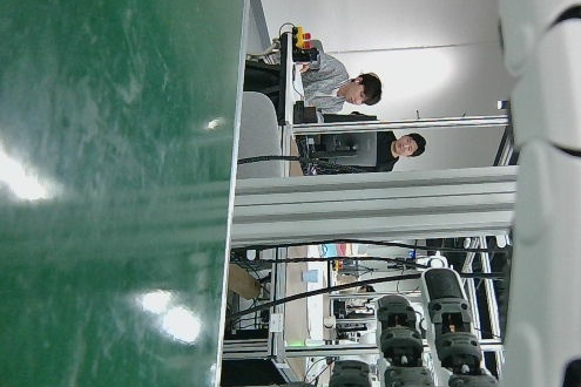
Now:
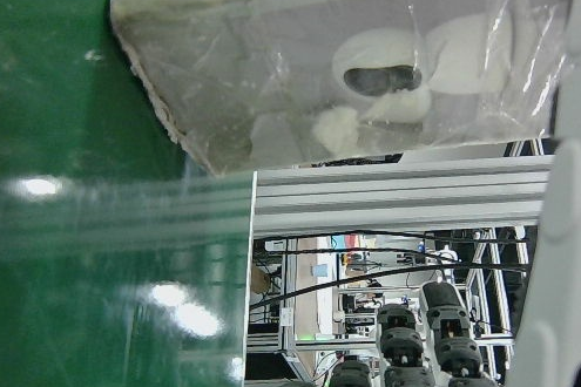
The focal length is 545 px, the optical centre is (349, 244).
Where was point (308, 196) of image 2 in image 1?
[289, 205]
